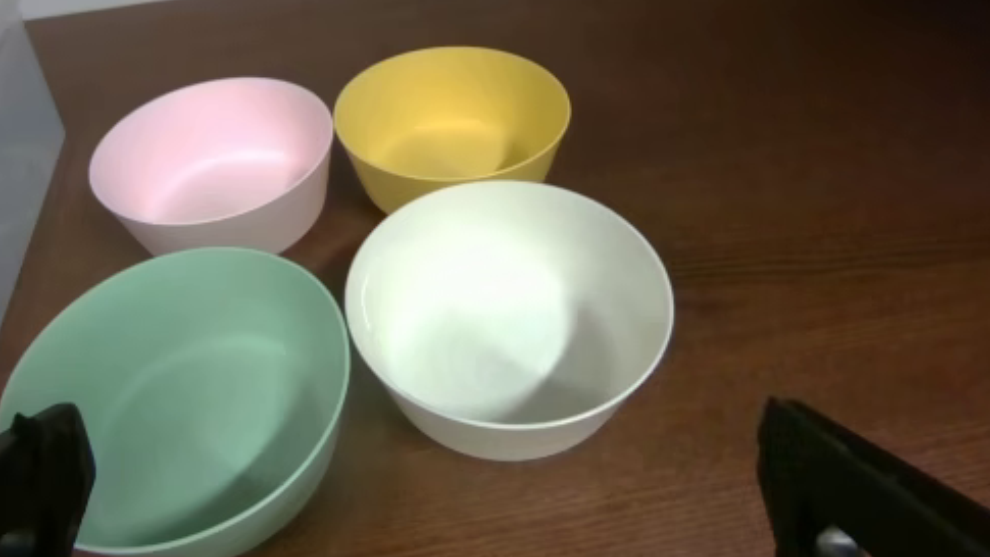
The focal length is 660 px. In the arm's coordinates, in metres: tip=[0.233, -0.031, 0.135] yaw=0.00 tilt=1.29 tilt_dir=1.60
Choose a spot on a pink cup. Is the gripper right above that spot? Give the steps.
Pink cup: at (207, 172)
Going straight down, the gripper lands: below the picture
Gap right in the picture ≈ -0.128 m
Gap up in the picture ≈ 0.247 m
Picture right, in the arm's axes = (cos(yaw), sin(yaw)) = (cos(0.00), sin(0.00)) = (1.000, 0.000)
Picture up, in the arm's axes = (-sin(yaw), cos(yaw)) = (0.000, 1.000)
Move = gap right × picture right + gap up × picture up = -0.128 × (1.000, 0.000) + 0.247 × (0.000, 1.000) = (-0.128, 0.247) m
Goal = tip + move = (0.233, -0.031) + (-0.128, 0.247) = (0.105, 0.216) m
Length of the move = √((-0.128)² + 0.247²) = 0.278 m
Lined up (within 0.02 m)? 0.278 ≥ 0.02, so no
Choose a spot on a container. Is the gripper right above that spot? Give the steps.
Container: at (511, 292)
Going straight down, the gripper lands: below the picture
Gap right in the picture ≈ 0.035 m
Gap up in the picture ≈ 0.149 m
Picture right, in the arm's axes = (cos(yaw), sin(yaw)) = (cos(0.00), sin(0.00)) = (1.000, 0.000)
Picture up, in the arm's axes = (-sin(yaw), cos(yaw)) = (0.000, 1.000)
Move = gap right × picture right + gap up × picture up = 0.035 × (1.000, 0.000) + 0.149 × (0.000, 1.000) = (0.035, 0.149) m
Goal = tip + move = (0.233, -0.031) + (0.035, 0.149) = (0.268, 0.118) m
Length of the move = √(0.035² + 0.149²) = 0.153 m
Lined up (within 0.02 m)? 0.153 ≥ 0.02, so no
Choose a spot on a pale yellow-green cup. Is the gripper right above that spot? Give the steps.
Pale yellow-green cup: at (452, 115)
Going straight down, the gripper lands: below the picture
Gap right in the picture ≈ 0.014 m
Gap up in the picture ≈ 0.283 m
Picture right, in the arm's axes = (cos(yaw), sin(yaw)) = (cos(0.00), sin(0.00)) = (1.000, 0.000)
Picture up, in the arm's axes = (-sin(yaw), cos(yaw)) = (0.000, 1.000)
Move = gap right × picture right + gap up × picture up = 0.014 × (1.000, 0.000) + 0.283 × (0.000, 1.000) = (0.014, 0.283) m
Goal = tip + move = (0.233, -0.031) + (0.014, 0.283) = (0.247, 0.252) m
Length of the move = √(0.014² + 0.283²) = 0.283 m
Lined up (within 0.02 m)? 0.283 ≥ 0.02, so no
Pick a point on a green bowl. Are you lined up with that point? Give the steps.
Green bowl: at (194, 353)
Going straight down, the gripper lands: below the picture
Gap right in the picture ≈ -0.103 m
Gap up in the picture ≈ 0.120 m
Picture right, in the arm's axes = (cos(yaw), sin(yaw)) = (cos(0.00), sin(0.00)) = (1.000, 0.000)
Picture up, in the arm's axes = (-sin(yaw), cos(yaw)) = (0.000, 1.000)
Move = gap right × picture right + gap up × picture up = -0.103 × (1.000, 0.000) + 0.120 × (0.000, 1.000) = (-0.103, 0.120) m
Goal = tip + move = (0.233, -0.031) + (-0.103, 0.120) = (0.130, 0.089) m
Length of the move = √((-0.103)² + 0.120²) = 0.158 m
Lined up (within 0.02 m)? 0.158 ≥ 0.02, so no
